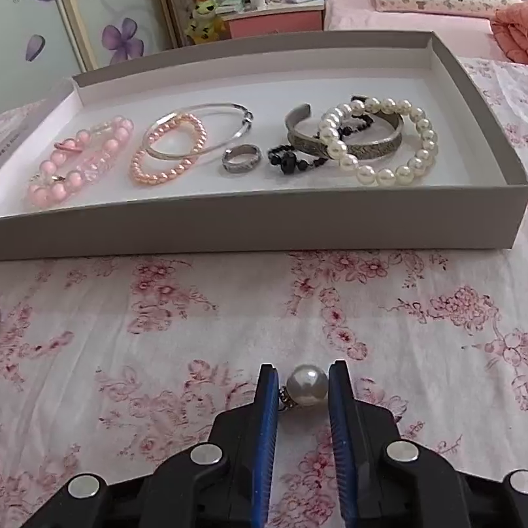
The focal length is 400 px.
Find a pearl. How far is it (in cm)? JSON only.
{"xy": [306, 385], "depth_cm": 12.1}
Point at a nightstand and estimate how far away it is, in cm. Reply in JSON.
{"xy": [280, 17], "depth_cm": 154.0}
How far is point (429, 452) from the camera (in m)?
0.072
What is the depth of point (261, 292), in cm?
15.8
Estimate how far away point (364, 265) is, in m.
0.161
